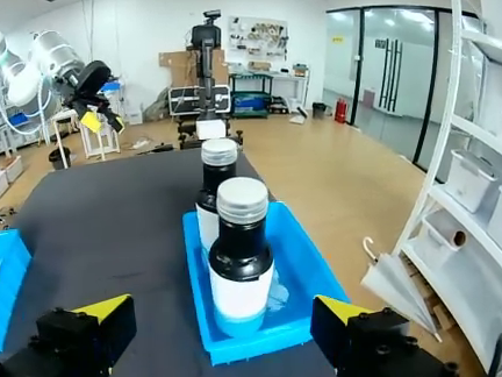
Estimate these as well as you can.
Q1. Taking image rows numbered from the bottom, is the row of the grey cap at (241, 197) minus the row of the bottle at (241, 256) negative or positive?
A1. positive

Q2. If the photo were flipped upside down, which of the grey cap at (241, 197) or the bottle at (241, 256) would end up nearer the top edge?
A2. the bottle

